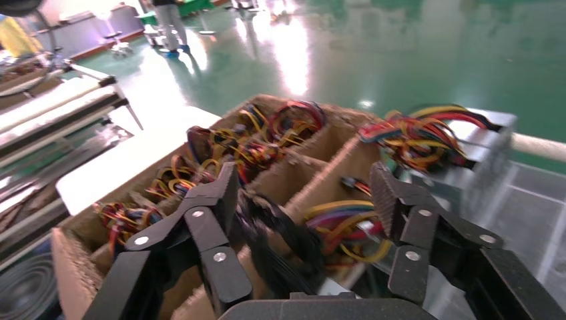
[request] does the point at (221, 109) sit closer to the lens than the point at (314, 151) does
a) No
b) Yes
[reply] a)
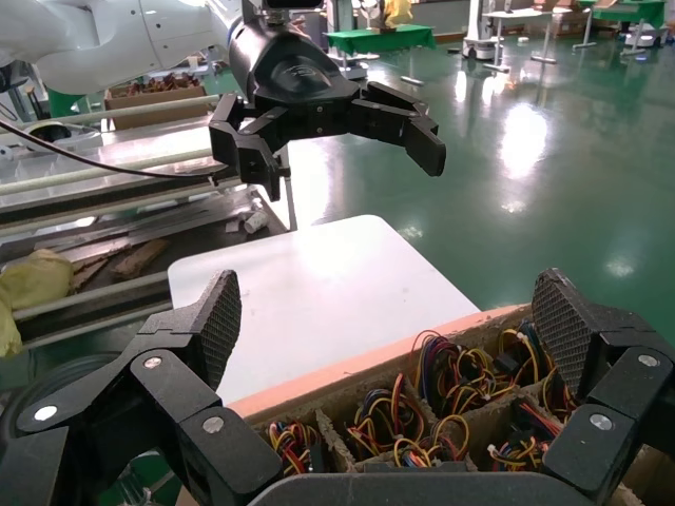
[request] does the point at (375, 315) sit closer to the lens than the point at (87, 323) does
a) No
b) Yes
[reply] b)
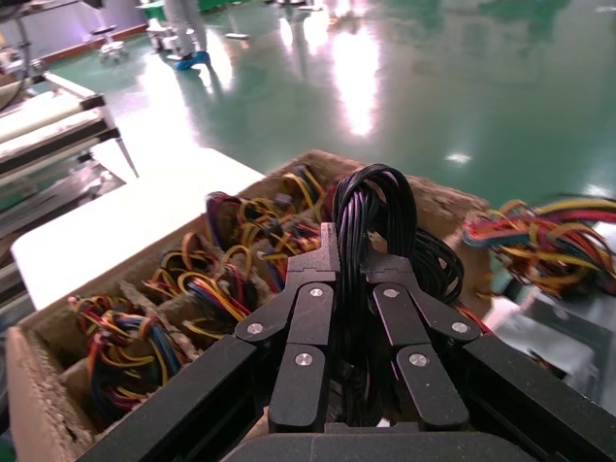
[request] does the point at (346, 132) sit closer to the lens than the point at (551, 297) does
a) Yes
b) No
[reply] b)
